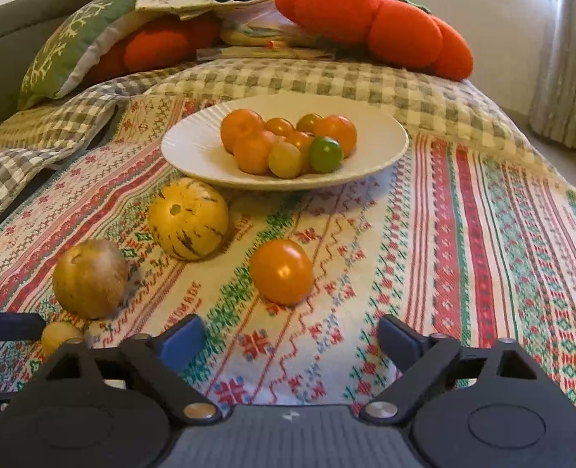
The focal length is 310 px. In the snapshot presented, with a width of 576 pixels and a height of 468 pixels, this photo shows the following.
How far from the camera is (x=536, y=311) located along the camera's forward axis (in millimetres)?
150

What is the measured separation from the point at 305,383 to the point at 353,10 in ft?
1.484

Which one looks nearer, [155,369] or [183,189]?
[155,369]

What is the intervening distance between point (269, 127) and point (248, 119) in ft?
0.075

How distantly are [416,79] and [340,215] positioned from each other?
0.852ft

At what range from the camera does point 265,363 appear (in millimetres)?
137

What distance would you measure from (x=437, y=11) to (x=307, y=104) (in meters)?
2.009

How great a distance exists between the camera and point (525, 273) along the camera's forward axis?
176 mm

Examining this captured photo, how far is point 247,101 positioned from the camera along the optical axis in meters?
0.326

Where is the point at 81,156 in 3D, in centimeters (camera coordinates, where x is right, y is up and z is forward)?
(-27.6, 10.7, 33.5)

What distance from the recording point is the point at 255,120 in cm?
25.6

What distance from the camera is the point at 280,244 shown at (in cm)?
16.3

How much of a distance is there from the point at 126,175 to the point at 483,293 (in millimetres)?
338

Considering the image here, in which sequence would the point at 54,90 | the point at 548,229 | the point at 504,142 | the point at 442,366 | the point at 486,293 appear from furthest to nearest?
the point at 54,90, the point at 504,142, the point at 548,229, the point at 486,293, the point at 442,366

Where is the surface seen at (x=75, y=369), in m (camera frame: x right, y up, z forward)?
(-0.062, -0.038, 0.067)

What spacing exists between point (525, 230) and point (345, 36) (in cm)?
35.4

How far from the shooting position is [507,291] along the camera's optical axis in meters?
0.166

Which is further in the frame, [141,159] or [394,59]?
[394,59]

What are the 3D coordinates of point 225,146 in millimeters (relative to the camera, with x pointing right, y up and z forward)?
(-56, 79, 266)

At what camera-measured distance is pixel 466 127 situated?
0.290 meters

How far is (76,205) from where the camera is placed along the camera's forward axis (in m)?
0.257

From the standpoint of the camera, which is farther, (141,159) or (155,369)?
(141,159)

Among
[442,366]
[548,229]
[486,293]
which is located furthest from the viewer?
[548,229]
